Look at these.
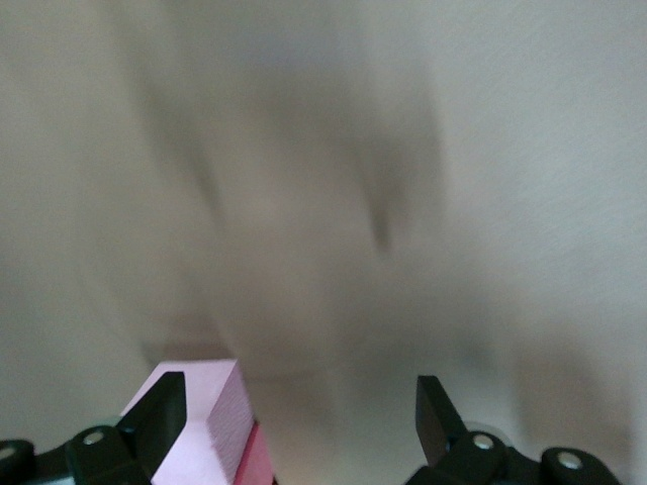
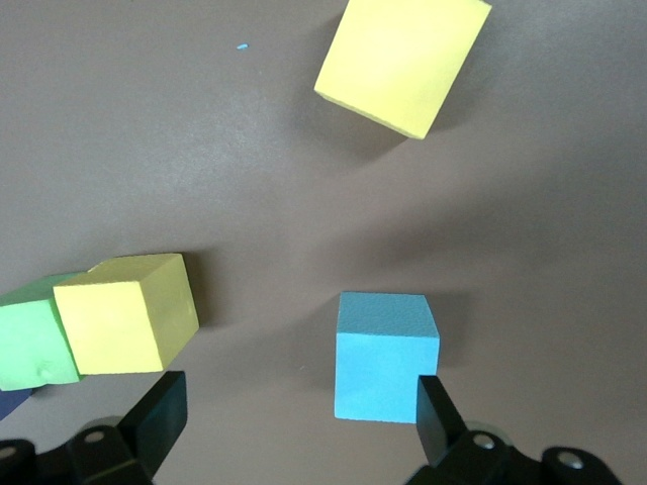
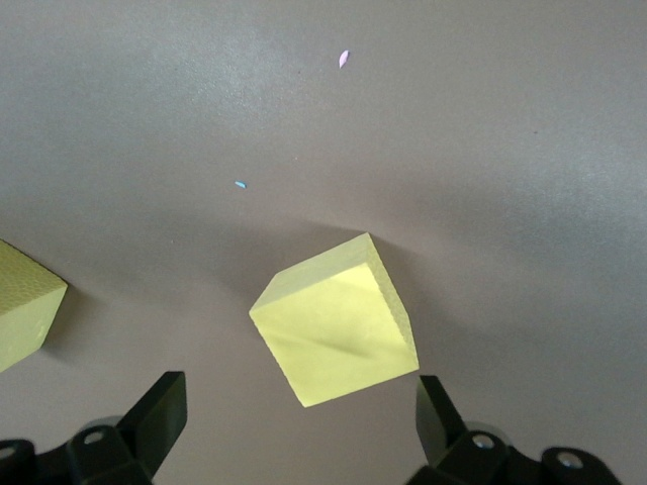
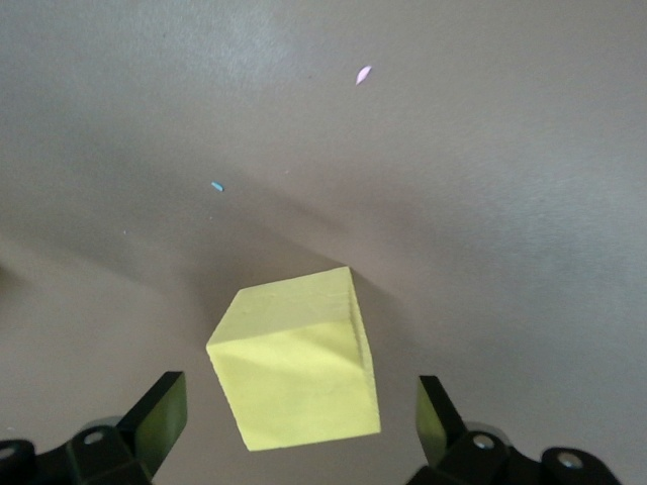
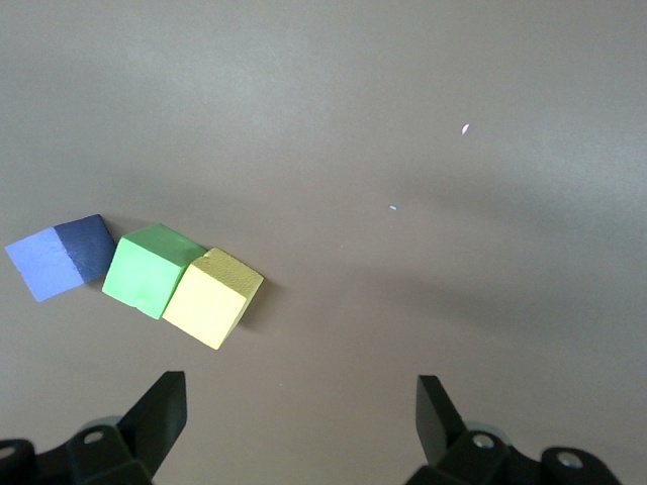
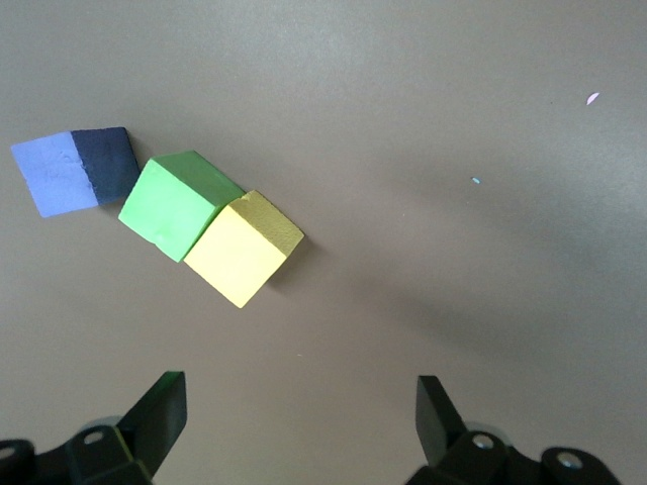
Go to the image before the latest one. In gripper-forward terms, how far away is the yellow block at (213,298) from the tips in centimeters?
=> 18.5 cm.
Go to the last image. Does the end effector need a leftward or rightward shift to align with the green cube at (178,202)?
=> Left.
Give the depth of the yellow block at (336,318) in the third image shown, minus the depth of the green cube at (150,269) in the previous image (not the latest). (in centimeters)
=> -16.1 cm.
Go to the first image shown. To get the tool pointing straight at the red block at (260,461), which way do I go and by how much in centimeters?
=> Left 4.0 cm / down 11.1 cm.
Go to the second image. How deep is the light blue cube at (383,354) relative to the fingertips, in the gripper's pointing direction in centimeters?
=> 6.5 cm.
